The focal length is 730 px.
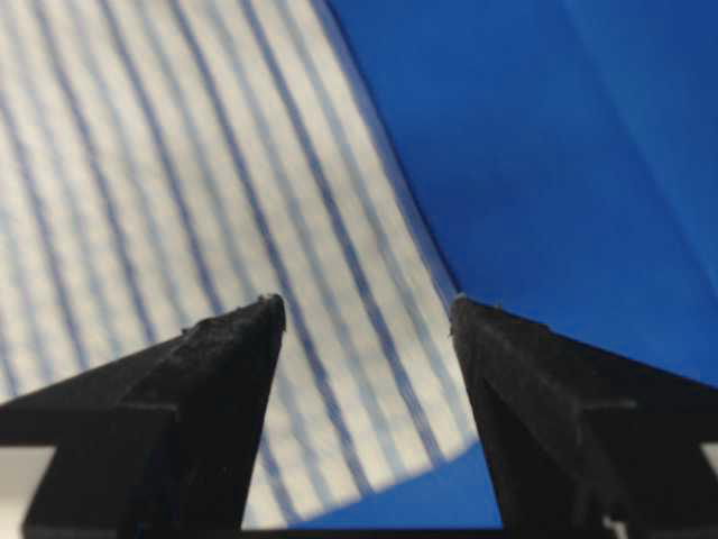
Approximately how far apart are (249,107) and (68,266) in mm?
91

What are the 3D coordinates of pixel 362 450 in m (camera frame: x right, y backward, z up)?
(0.004, -0.262, -0.062)

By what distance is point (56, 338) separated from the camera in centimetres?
26.8

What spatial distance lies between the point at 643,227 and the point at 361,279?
0.357 ft

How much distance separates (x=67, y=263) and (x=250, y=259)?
6.8 centimetres

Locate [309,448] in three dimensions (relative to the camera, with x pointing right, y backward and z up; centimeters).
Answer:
(-1.6, -26.3, -6.1)

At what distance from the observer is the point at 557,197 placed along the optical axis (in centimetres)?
27.8

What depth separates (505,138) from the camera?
11.13 inches

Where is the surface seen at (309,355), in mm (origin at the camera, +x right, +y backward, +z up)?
(-16, -266, -28)

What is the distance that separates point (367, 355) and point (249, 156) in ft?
0.287

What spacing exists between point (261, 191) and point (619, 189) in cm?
13.6

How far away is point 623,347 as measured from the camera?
269 mm

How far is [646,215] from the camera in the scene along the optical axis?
27.6 cm

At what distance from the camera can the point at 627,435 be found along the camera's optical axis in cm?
8.1

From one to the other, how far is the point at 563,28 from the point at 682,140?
64mm

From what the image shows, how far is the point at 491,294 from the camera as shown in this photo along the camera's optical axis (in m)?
0.271

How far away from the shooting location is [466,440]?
26.1 centimetres

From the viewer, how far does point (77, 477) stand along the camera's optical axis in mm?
73
